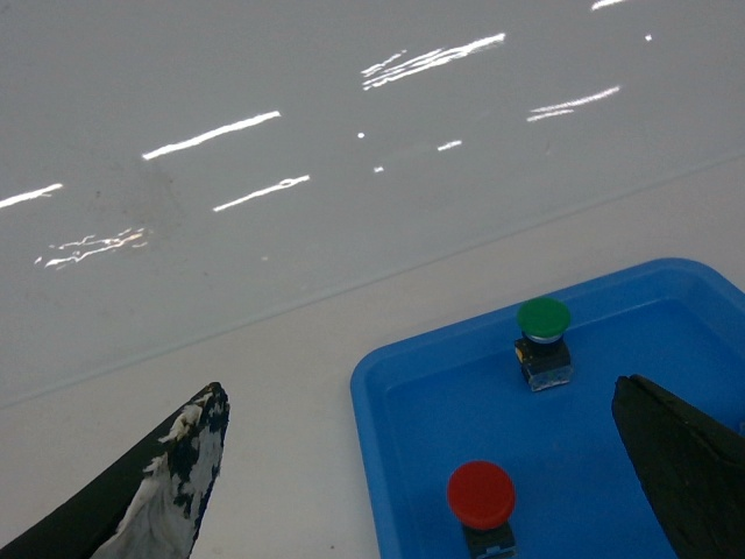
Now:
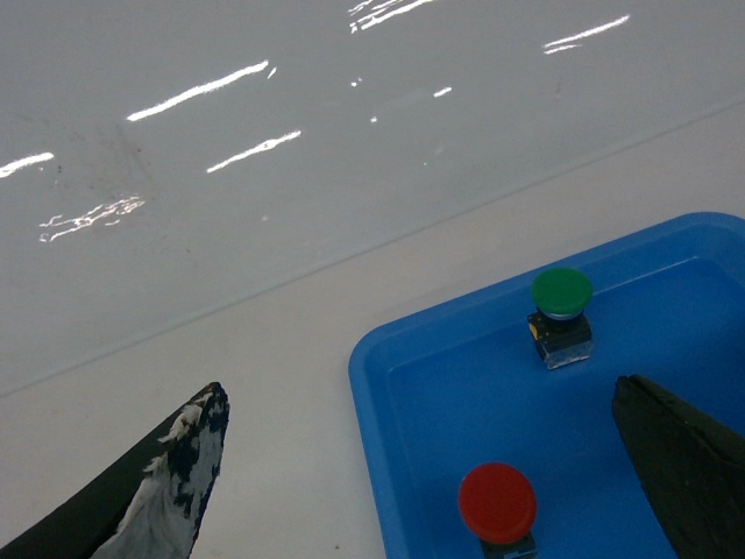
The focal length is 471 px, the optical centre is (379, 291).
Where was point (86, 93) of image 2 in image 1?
[130, 130]
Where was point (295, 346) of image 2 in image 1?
[300, 365]
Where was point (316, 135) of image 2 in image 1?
[326, 179]
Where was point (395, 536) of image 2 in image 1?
[388, 531]
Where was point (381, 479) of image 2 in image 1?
[376, 480]
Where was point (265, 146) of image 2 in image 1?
[284, 184]
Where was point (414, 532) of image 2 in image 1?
[405, 531]
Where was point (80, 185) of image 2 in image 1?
[114, 209]
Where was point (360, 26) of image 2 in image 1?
[372, 84]
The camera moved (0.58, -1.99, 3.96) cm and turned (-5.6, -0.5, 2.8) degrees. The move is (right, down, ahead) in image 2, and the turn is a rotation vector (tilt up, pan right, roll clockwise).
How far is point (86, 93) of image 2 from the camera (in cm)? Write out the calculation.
Same point in image 1: (130, 130)
Lens distortion: small
With the camera's turn undone = (130, 130) rotated by (5.6, 0.5, -2.8) degrees = (117, 90)
Disparity in x = 117 - 86 = 31 px
Pixels from centre = 117 - 379 = -262 px
Depth = (focal length * move right - pixels from centre * move ahead) / disparity = (471 * 0.58 - (-262) * 3.96) / 31 = (273.18 - (-1037.52)) / 31 = 1310.7 / 31 = 42.3 cm
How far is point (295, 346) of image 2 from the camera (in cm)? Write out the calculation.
Same point in image 1: (300, 365)
Lens distortion: small
With the camera's turn undone = (300, 365) rotated by (5.6, 0.5, -2.8) degrees = (308, 322)
Disparity in y = 322 - 346 = -24 px
Pixels from centre = 322 - 291 = 31 px
Depth = (focal length * move down - pixels from centre * move ahead) / disparity = (471 * (-1.99) - 31 * 3.96) / (-24) = (-937.29 - 122.76) / (-24) = -1060.05 / (-24) = 44.2 cm
